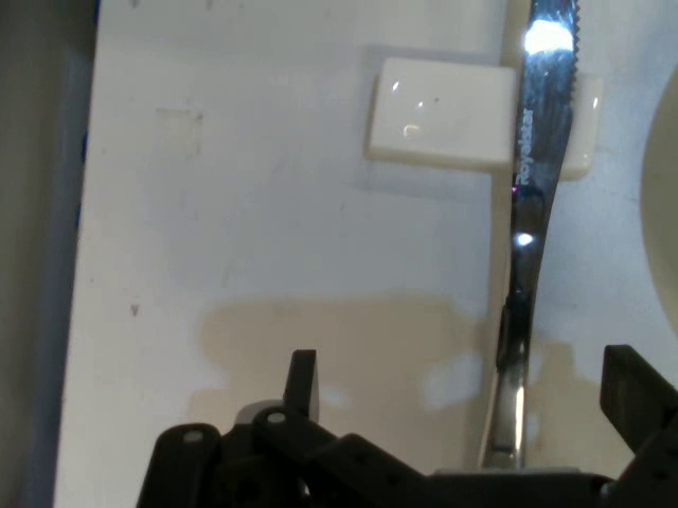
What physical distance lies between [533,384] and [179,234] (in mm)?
141

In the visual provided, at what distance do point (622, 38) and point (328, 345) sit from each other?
0.147 meters

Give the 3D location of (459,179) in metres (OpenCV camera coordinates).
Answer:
(0.042, -0.026, 0.228)

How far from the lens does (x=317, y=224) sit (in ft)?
0.777

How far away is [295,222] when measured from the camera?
23.8cm

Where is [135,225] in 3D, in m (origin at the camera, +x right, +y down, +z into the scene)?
(-0.079, -0.011, 0.249)

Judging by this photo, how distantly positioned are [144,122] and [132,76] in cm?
1.8

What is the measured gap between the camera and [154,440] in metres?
0.249

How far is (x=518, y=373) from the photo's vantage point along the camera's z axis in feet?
0.721

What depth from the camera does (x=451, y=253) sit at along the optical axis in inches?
9.01

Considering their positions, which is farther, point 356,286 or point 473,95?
point 356,286

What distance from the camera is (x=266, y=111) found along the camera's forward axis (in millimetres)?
240

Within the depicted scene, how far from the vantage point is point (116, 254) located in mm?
250

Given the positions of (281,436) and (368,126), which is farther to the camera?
(368,126)

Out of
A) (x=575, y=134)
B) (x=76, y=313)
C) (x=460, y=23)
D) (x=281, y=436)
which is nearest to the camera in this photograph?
(x=281, y=436)

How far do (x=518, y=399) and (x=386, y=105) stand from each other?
0.362 feet

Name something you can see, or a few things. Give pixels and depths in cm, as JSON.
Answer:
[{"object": "knife", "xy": [521, 264], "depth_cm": 21.8}]

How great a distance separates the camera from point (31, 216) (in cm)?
53.1
